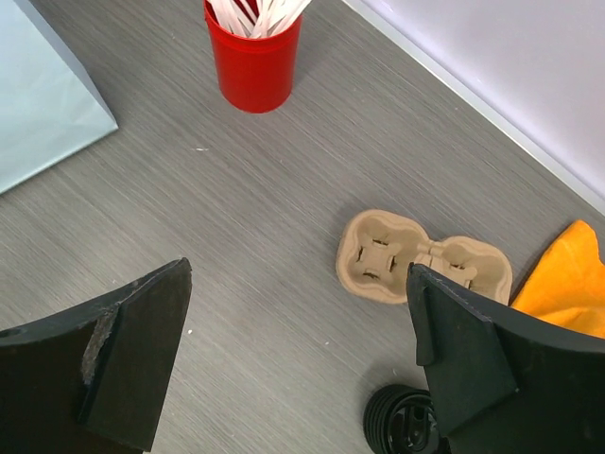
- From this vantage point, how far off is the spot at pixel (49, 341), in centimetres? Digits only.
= 6.7
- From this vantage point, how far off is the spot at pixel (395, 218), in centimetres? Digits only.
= 44.9
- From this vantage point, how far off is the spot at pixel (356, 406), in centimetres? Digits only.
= 46.5
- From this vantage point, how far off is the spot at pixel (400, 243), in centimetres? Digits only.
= 47.9
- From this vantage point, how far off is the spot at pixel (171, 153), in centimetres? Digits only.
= 50.0
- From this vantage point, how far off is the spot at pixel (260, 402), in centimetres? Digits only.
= 45.3
